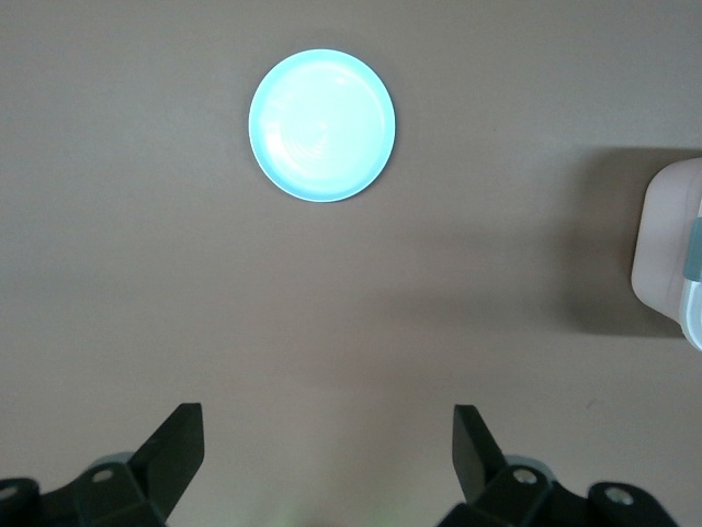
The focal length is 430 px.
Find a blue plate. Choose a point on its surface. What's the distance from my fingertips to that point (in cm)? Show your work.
Where the fingertips would meet: at (327, 428), depth ≈ 16.4 cm
Blue plate: at (323, 114), depth ≈ 54.6 cm
Ahead = object depth - fingertip depth = 54.6 - 16.4 = 38.2 cm
Right of the fingertips ≈ -3.0 cm
Down from the fingertips ≈ -25.9 cm
Straight-line distance = √(ahead² + right² + down²) = √(38.2² + (-3.0)² + (-25.9)²) = 46.2 cm
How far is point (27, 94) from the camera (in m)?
0.55
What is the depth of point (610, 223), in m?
0.57
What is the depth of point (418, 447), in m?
0.65
